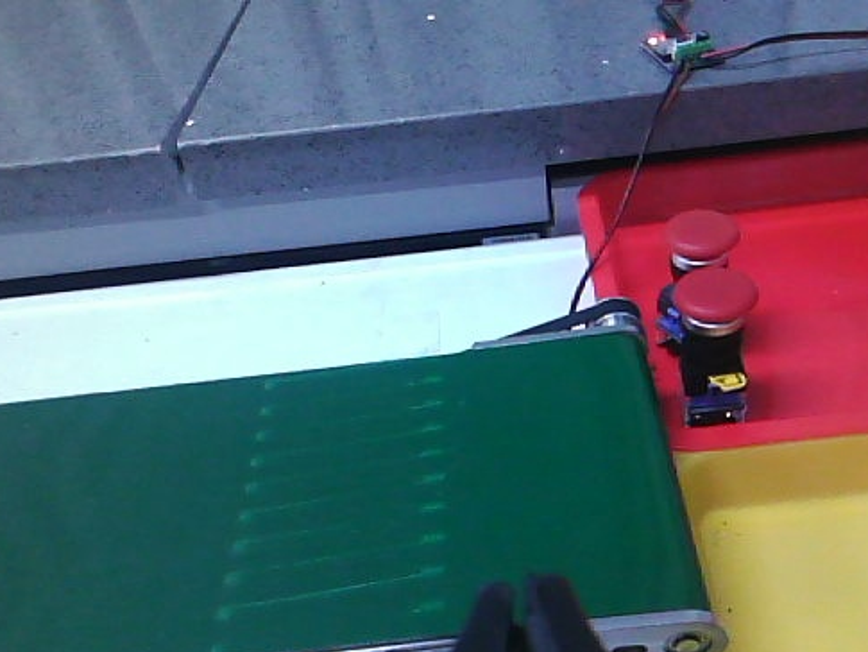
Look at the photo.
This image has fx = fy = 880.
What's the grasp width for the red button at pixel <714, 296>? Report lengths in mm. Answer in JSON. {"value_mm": 37}
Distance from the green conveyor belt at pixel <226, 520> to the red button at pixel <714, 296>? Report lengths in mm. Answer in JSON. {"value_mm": 230}
